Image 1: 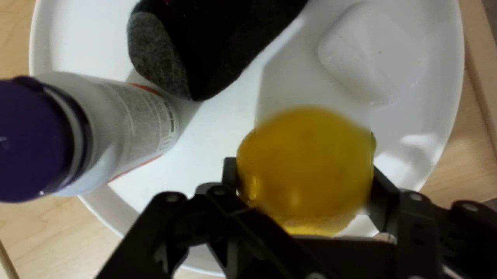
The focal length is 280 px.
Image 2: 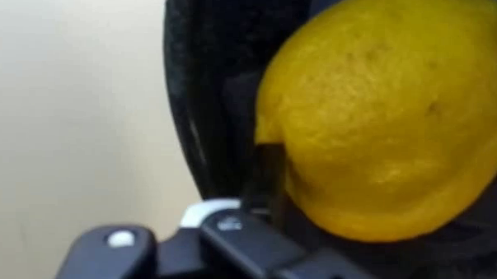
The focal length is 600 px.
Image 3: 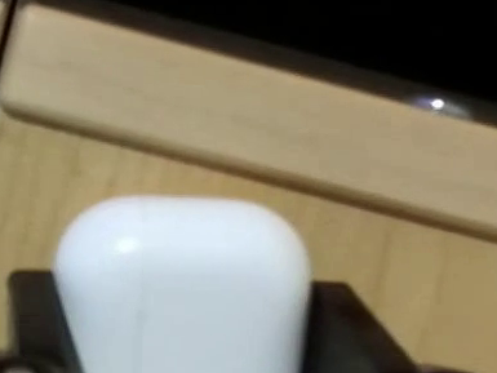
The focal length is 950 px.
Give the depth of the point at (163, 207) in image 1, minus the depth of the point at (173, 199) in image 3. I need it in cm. -6.7cm.
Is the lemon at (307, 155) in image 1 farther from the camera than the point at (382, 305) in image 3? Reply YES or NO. NO.
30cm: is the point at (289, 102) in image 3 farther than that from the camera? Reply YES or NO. NO.
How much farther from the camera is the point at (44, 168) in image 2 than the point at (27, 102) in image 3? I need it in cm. 7.7cm.
